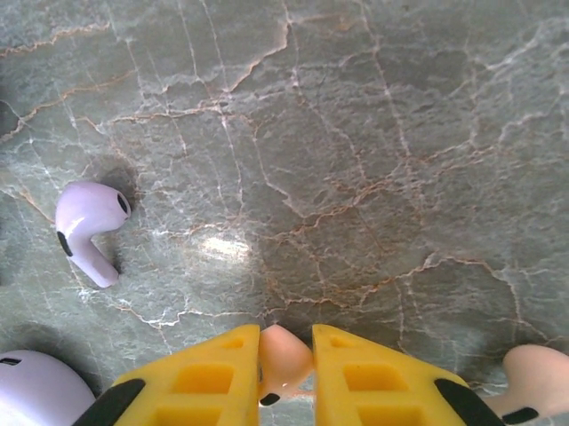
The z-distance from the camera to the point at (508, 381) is 0.077m.
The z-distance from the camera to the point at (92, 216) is 0.084m.
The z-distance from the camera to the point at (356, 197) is 0.078m.
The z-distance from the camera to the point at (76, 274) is 0.108m.
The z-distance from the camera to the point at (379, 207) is 0.078m.
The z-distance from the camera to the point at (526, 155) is 0.067m.
